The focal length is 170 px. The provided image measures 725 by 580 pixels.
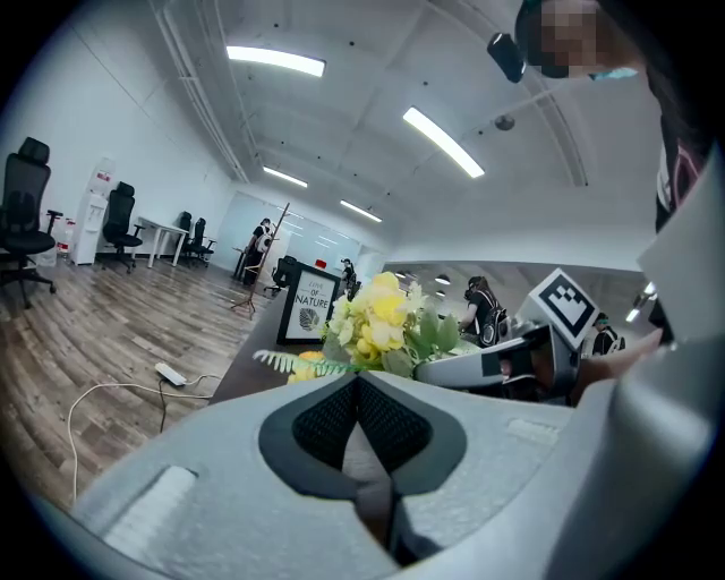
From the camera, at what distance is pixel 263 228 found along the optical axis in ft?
11.804

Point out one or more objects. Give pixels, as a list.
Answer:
- flowers [378,323]

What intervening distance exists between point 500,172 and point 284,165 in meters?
5.185

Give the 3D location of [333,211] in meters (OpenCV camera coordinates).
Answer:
(-0.785, -2.344, 4.927)

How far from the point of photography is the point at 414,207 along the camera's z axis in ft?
13.897

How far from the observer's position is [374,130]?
2.456m

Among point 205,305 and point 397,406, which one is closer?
point 397,406

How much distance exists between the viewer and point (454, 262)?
3315 mm

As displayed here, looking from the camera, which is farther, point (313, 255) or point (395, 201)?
point (313, 255)

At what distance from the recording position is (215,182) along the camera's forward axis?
3172 millimetres

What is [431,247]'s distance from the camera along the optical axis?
395.3 cm

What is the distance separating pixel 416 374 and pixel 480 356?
58 mm

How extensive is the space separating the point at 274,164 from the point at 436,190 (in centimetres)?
451.1

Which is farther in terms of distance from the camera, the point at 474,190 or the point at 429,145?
the point at 474,190

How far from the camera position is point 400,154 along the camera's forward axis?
278.6 centimetres

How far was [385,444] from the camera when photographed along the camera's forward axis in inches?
2.69

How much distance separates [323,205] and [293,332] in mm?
5219

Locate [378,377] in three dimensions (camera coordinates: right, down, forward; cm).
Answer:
(1.1, 5.3, 9.3)
